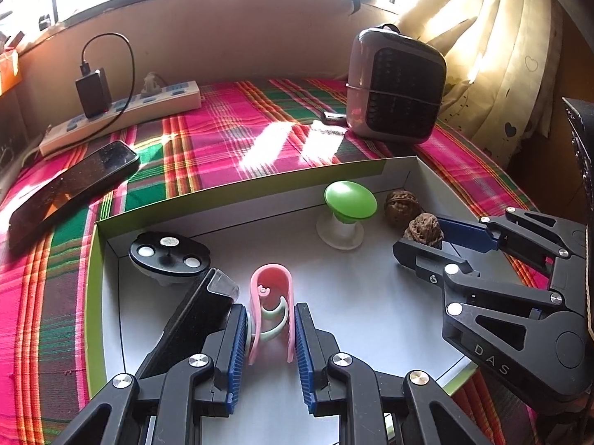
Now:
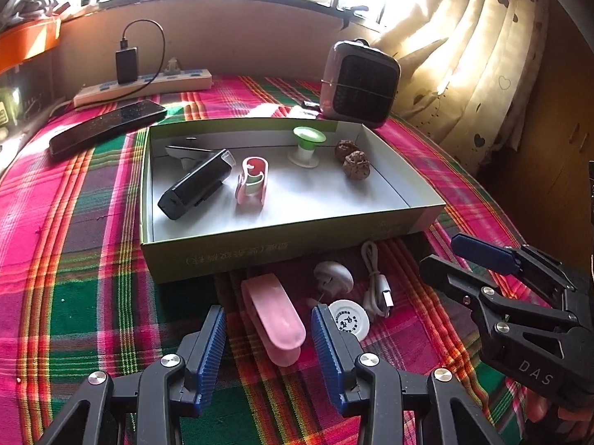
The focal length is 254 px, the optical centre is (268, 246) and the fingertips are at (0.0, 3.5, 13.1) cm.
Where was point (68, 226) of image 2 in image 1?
[37, 377]
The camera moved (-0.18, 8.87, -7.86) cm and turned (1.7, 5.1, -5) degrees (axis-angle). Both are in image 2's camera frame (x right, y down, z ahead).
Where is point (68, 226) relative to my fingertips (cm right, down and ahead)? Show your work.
Same point in image 1: (37, 377)
Lens distortion: too large to triangulate
Estimated depth ≈ 15.6 cm
Right of the camera ≈ -16.0 cm
Down from the camera ≈ -1.6 cm
From the fingertips = (right, down, depth) − fingertips = (-16.0, -1.6, 15.6) − (0.0, 3.5, 13.1) = (-16.0, -5.1, 2.5) cm
If I closed now, would that point be between the fingertips? no
